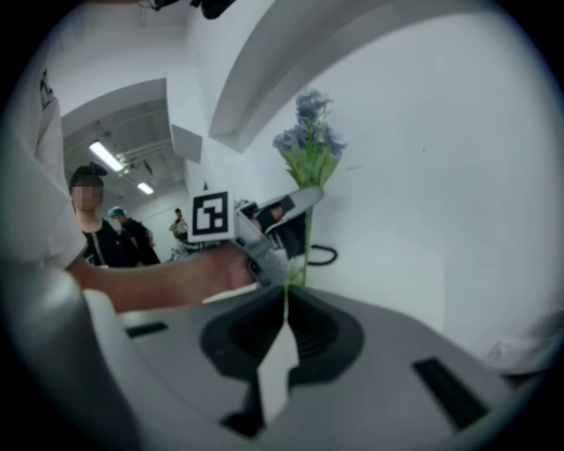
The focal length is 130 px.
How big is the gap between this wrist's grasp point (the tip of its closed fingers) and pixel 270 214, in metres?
0.09

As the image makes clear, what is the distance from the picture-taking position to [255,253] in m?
0.16

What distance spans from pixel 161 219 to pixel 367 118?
6.55 metres

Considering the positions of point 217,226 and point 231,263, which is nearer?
point 217,226

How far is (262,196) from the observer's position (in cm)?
74.0

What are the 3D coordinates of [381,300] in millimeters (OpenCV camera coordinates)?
(357, 290, 381)

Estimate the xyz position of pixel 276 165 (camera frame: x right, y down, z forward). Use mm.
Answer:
(-34, -247, 542)

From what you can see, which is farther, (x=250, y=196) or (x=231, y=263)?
(x=250, y=196)

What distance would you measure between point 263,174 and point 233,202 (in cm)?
53.7

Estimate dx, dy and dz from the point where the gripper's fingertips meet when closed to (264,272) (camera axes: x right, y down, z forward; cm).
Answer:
(-2.1, 1.9, 7.5)

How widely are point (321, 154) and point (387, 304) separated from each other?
541 mm

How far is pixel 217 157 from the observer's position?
24.78 inches

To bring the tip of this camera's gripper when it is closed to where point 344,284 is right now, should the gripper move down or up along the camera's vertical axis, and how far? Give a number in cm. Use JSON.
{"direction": "down", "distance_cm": 15.4}

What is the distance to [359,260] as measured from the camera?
0.41 m

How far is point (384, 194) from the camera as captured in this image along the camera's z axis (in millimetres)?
284

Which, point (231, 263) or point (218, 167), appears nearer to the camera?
point (231, 263)

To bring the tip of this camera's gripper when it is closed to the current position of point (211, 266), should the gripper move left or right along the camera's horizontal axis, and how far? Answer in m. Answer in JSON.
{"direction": "left", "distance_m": 0.091}

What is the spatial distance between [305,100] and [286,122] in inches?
11.65

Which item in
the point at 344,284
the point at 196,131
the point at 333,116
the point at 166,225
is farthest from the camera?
the point at 166,225

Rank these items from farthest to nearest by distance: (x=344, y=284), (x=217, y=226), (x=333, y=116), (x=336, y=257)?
(x=336, y=257), (x=344, y=284), (x=333, y=116), (x=217, y=226)

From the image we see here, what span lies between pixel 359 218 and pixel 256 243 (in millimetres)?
335

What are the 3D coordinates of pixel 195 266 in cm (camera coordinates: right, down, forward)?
(-12.1, 6.0, 15.6)

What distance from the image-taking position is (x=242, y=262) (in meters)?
0.17

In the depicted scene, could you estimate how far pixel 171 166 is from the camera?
132.03 inches

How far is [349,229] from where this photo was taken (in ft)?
1.33

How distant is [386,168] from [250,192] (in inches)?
25.69

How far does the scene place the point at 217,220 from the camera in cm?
14.5
